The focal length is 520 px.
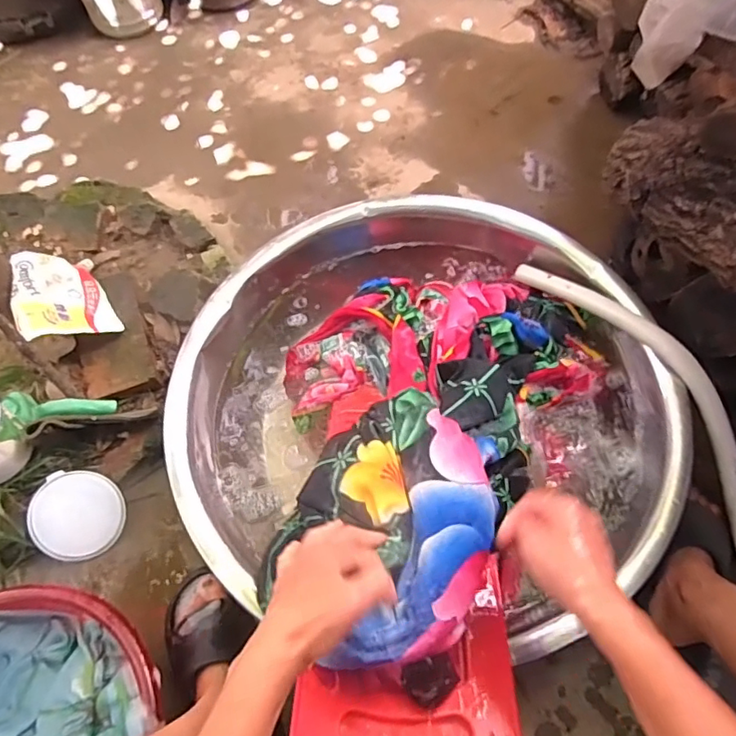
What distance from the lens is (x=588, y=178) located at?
102.0cm

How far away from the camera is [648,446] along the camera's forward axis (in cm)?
67.5

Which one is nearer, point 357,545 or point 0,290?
point 357,545

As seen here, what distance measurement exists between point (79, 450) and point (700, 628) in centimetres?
84.4

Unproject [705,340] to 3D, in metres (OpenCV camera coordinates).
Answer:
(0.488, -0.040, 0.757)

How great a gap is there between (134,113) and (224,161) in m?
0.276

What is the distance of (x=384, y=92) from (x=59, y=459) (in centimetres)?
99.6

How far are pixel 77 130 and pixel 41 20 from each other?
31.0 cm

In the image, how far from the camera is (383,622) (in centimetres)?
44.4

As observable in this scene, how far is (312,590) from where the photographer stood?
0.396 meters

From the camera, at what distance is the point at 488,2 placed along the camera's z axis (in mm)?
1276

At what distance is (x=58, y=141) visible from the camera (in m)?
1.164

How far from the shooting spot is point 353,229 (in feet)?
3.022

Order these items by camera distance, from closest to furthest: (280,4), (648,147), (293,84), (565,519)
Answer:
1. (565,519)
2. (648,147)
3. (293,84)
4. (280,4)

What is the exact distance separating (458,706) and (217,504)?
0.344 meters

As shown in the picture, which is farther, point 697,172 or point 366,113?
point 366,113

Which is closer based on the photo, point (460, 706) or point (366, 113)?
point (460, 706)

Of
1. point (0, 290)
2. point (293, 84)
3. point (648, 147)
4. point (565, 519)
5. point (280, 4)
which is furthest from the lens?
point (280, 4)

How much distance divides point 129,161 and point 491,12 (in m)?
0.917

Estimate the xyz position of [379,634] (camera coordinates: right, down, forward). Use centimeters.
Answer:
(1.0, 22.3, 43.9)

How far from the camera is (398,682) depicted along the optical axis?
0.467 meters

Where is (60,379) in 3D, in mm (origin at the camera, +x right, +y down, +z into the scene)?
(-455, 18, 773)

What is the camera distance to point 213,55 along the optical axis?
1248 millimetres
